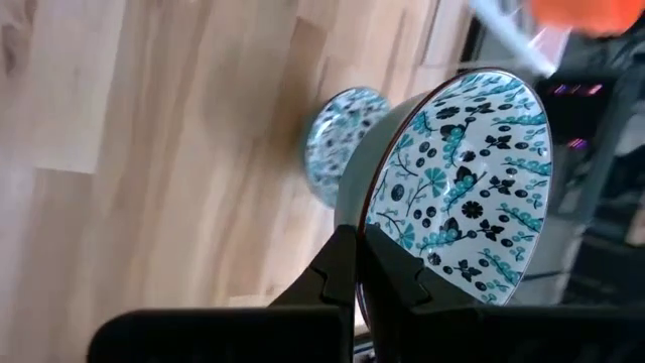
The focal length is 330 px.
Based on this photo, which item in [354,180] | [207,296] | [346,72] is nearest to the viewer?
[354,180]

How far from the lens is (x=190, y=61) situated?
26.1 centimetres

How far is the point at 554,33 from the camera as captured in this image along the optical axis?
0.997 feet

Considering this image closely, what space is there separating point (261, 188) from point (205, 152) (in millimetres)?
68

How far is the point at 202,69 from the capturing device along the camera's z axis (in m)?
0.267

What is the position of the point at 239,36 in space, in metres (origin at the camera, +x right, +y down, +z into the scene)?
(-0.076, -0.125, 0.280)

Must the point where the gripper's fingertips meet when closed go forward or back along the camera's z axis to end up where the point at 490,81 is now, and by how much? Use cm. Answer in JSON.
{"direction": "forward", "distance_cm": 2.2}

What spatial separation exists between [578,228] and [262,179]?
10.737ft

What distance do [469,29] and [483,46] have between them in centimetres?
3.4

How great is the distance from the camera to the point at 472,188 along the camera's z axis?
169 millimetres

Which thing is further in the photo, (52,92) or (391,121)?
(52,92)

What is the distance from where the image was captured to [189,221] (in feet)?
0.960

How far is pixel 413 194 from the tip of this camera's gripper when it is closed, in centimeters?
6.1

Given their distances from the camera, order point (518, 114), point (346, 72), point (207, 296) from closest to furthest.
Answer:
point (518, 114) < point (207, 296) < point (346, 72)

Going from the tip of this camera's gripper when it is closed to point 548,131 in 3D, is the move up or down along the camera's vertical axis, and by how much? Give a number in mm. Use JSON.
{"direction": "up", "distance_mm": 42}

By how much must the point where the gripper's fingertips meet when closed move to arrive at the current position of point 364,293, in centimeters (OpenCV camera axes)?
(0.0, 1.3, -1.9)

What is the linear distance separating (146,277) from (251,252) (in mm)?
99

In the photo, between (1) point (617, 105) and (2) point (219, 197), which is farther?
(1) point (617, 105)

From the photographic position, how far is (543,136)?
151mm

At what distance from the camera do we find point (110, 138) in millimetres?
240

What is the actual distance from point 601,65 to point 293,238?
9.703ft

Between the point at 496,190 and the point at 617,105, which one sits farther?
the point at 617,105

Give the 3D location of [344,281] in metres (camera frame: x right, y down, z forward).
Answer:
(0.003, 0.021, 0.067)

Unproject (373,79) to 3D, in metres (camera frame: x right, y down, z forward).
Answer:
(0.055, -0.122, 0.386)

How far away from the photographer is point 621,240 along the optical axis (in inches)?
97.69

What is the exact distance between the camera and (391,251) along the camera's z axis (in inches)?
3.24

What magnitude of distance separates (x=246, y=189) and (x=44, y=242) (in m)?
0.156
